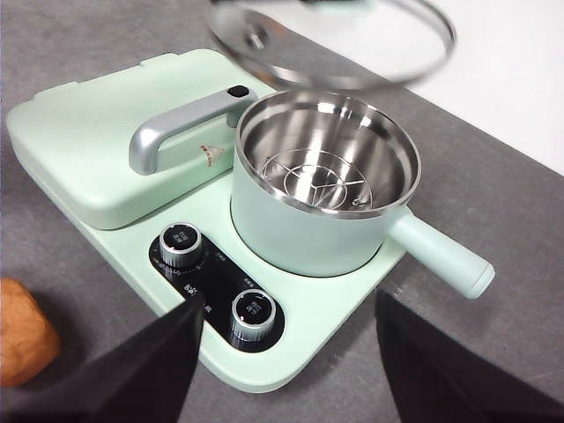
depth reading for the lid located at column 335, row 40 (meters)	0.75
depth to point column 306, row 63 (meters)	0.71
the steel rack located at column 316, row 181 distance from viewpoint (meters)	0.39
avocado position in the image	No avocado in view
